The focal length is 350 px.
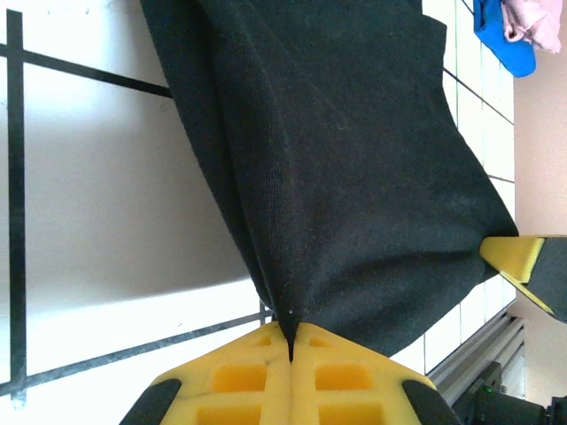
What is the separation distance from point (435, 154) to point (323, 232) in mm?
158

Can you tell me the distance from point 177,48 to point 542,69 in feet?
2.311

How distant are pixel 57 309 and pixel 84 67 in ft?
0.266

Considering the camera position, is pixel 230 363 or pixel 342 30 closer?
pixel 230 363

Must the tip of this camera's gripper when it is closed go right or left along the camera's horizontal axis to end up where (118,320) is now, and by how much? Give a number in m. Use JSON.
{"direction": "left", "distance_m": 0.060}

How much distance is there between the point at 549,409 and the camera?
38.2cm

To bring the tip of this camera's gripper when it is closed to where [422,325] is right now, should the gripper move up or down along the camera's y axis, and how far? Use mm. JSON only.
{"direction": "down", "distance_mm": 39}

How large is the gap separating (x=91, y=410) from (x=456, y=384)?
0.382 m

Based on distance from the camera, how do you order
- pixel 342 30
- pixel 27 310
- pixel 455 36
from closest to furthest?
pixel 27 310 → pixel 342 30 → pixel 455 36

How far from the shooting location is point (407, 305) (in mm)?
222

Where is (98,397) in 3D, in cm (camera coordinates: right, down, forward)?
(-6.3, 6.3, 12.0)

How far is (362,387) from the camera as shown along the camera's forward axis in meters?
0.069

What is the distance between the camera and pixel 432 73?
1.004ft

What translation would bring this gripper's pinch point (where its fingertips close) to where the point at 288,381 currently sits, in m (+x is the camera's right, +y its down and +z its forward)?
(0.000, -0.004, -0.030)

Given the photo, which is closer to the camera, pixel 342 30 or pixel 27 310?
pixel 27 310

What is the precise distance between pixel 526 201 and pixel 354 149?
561 mm

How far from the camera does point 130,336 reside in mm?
128

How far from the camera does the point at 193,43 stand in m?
0.127

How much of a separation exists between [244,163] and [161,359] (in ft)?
0.280

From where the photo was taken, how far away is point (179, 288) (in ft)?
0.469

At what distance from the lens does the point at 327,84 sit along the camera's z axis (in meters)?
0.201

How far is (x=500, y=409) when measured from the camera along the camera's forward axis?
386mm

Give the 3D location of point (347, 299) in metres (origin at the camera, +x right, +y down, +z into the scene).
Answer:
(0.036, 0.046, 0.189)

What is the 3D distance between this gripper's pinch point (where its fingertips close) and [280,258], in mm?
23

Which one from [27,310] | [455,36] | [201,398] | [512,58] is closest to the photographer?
[201,398]

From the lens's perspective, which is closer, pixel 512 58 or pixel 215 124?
pixel 215 124

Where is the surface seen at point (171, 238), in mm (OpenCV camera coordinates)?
(-44, 10, 141)
